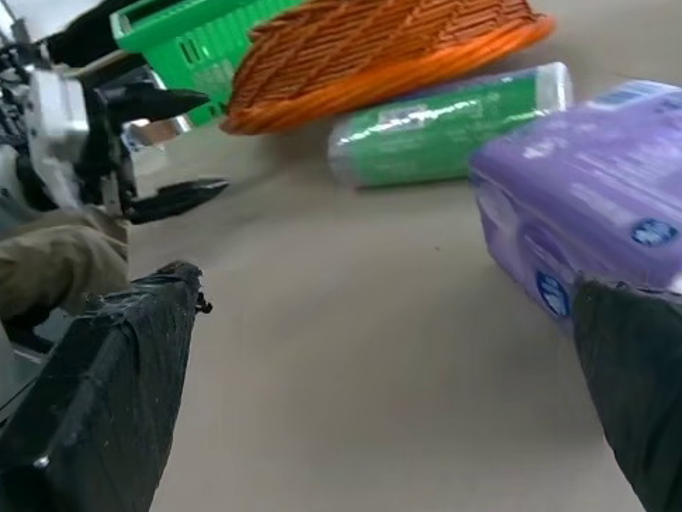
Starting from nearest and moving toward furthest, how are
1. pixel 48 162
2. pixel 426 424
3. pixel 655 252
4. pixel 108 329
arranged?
pixel 108 329 → pixel 655 252 → pixel 426 424 → pixel 48 162

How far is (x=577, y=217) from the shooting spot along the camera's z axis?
0.181 meters

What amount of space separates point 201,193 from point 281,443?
10.18 inches

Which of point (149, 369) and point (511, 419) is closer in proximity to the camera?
point (149, 369)

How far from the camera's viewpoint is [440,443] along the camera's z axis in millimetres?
194

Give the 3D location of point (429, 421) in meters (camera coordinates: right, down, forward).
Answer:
(0.032, 0.060, 0.203)

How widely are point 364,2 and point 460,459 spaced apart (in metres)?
0.288

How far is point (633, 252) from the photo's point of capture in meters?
0.161

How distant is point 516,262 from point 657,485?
0.163m

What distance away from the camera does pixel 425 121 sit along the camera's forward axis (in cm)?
32.5

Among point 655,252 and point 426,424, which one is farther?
point 426,424

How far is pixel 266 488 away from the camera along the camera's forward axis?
0.201 meters

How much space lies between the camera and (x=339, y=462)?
20.1cm

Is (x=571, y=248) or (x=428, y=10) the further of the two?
(x=428, y=10)

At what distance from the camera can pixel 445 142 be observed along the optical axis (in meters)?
0.323

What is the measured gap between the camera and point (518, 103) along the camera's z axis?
0.987 feet

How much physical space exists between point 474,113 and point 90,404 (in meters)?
0.288

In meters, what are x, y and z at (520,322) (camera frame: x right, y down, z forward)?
(0.072, 0.027, 0.227)

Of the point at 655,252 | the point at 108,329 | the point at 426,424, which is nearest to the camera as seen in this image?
the point at 108,329

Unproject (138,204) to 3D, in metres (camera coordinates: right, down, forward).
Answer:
(-0.154, -0.039, 0.419)

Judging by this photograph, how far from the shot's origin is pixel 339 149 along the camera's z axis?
1.155ft

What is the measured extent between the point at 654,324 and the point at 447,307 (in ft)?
0.559

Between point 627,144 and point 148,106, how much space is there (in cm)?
30.4
